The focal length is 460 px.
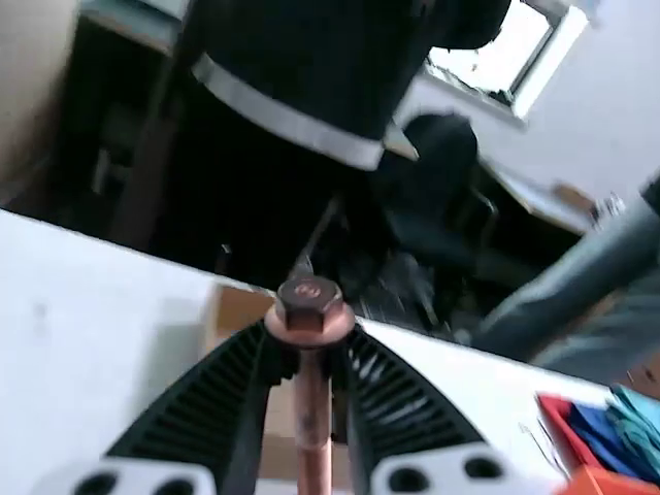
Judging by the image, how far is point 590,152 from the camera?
236.9 centimetres

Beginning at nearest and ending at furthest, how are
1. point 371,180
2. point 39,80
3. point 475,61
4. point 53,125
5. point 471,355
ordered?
point 471,355 < point 39,80 < point 53,125 < point 371,180 < point 475,61

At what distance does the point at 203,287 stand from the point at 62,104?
112.5 cm

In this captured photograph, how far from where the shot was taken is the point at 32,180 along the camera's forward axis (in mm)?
1292

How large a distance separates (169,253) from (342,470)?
31.59 inches

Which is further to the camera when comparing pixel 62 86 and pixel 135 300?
pixel 62 86

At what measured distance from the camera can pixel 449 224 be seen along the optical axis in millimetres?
2000

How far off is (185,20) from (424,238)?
1.09 metres

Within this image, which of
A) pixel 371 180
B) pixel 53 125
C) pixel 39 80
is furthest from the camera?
pixel 371 180

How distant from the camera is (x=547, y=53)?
2.15 metres

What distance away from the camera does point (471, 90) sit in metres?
2.20

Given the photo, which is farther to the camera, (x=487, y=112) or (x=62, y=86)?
(x=487, y=112)

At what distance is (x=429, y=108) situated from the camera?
87.29 inches

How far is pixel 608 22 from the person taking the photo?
2.07 m

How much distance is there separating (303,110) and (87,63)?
1003 mm

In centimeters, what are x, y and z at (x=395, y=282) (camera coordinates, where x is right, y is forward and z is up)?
(29.6, 212.4, -16.4)

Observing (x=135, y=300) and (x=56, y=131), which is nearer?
(x=135, y=300)

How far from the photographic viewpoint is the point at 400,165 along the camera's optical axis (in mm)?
1806

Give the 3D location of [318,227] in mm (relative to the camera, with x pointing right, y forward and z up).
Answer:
(-28, 1027, 42)

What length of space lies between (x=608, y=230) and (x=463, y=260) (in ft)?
1.55

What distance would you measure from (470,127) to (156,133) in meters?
1.29

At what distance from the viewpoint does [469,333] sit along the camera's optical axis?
80.11 inches

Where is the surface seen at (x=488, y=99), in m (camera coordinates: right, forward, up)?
(0.746, 2.210, 0.694)
